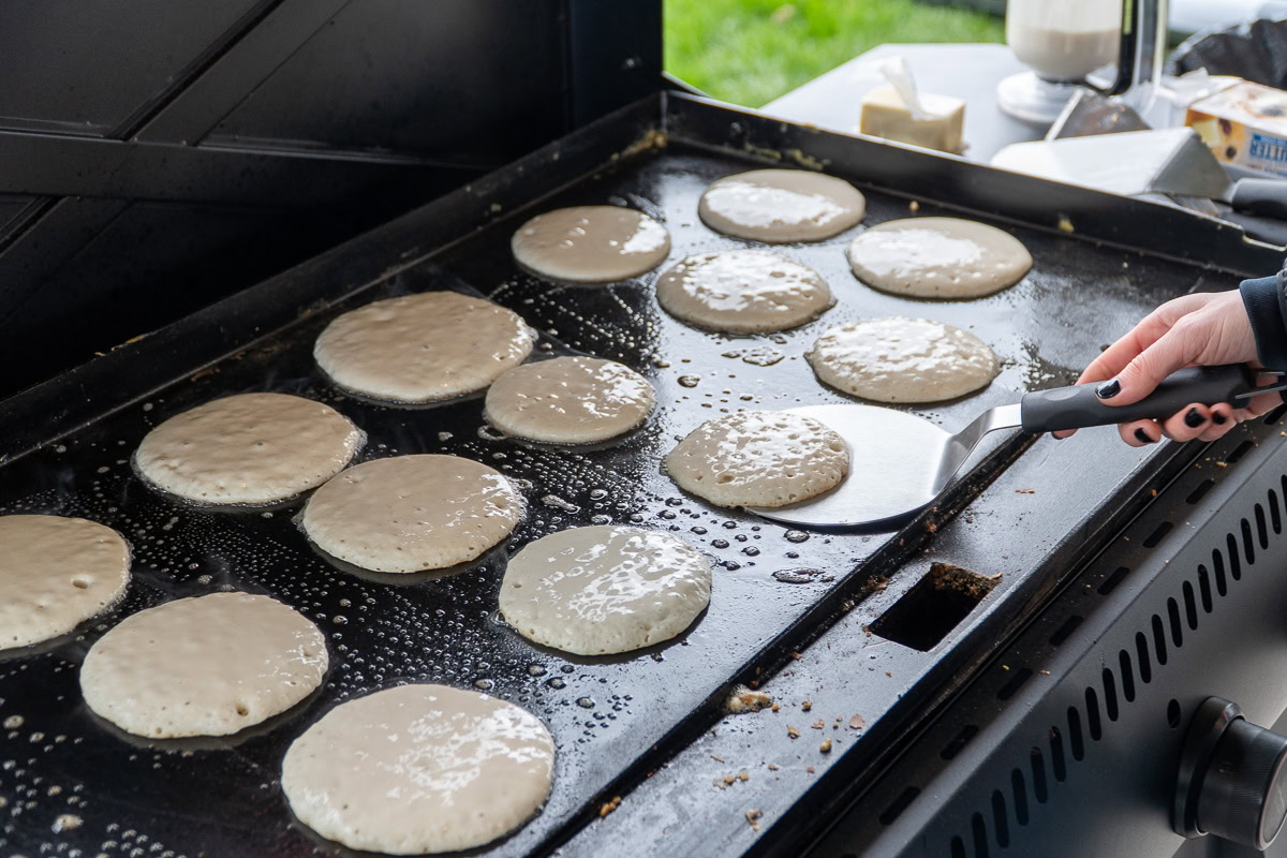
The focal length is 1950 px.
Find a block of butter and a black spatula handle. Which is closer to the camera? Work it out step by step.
Block of butter: at (913, 128), depth ≈ 152.1 cm
Black spatula handle: at (1148, 408), depth ≈ 102.3 cm
Comparison: 102.3 < 152.1
Answer: black spatula handle
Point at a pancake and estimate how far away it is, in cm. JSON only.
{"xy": [204, 665], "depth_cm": 98.5}
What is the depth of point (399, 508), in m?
1.096
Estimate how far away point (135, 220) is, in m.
1.215
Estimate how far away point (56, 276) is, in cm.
117.7
